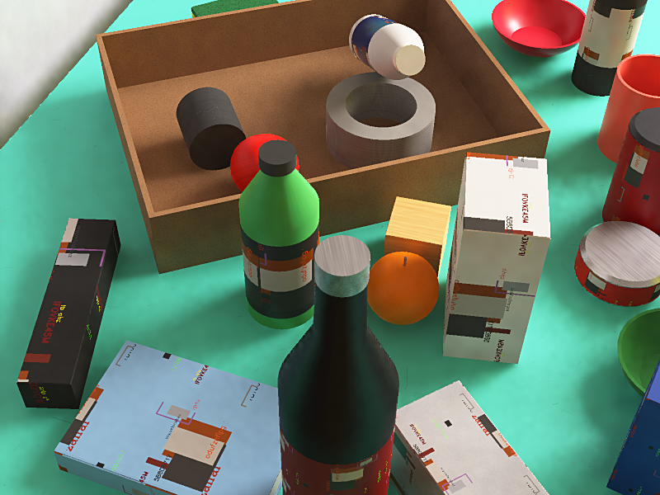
**In terms of depth, which comes first from the camera: the spot at column 371, row 150 or the spot at column 3, row 388?**
The spot at column 3, row 388 is closer to the camera.

**Could you estimate how far the bottle at column 337, row 386 is from the camera (cm)?**
Approximately 55.3 cm.

**how much further back is the can at column 619, row 263 compared to the box at column 496, row 256
Measure in cm.**
13.1 cm behind.

**Would you say the spot at column 309, row 314 is behind the spot at column 532, row 266, depth-wise, from the camera's view? Reply YES or NO.**
YES.

**Tell me if the spot at column 277, row 349 is beyond 100 cm from the camera. Reply YES or NO.**
NO.

**please estimate depth for the spot at column 651, row 343
Measure in cm.**
The depth is 83.8 cm.

**How long would a straight line from the spot at column 371, row 150 to the box at column 496, row 256 be (cm)?**
Approximately 27.1 cm.

**What's the z-distance of the spot at column 101, row 436 from the camera (cm)?**
Estimated at 74.7 cm.

